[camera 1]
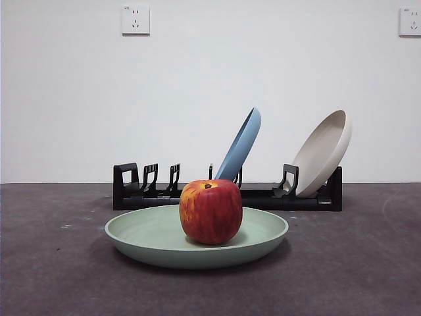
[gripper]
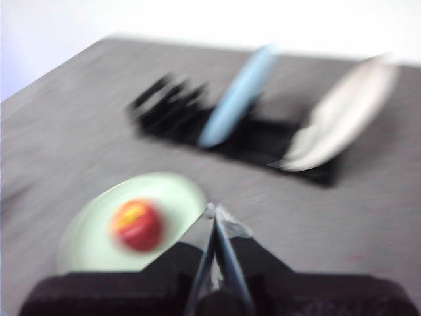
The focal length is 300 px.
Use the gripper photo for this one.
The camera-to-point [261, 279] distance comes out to 6.2 cm.
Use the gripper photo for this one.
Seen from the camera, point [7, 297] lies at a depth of 40.6 cm.
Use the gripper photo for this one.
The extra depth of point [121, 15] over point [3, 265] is 51.4 cm.
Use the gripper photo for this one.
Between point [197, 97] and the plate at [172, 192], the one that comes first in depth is the plate at [172, 192].
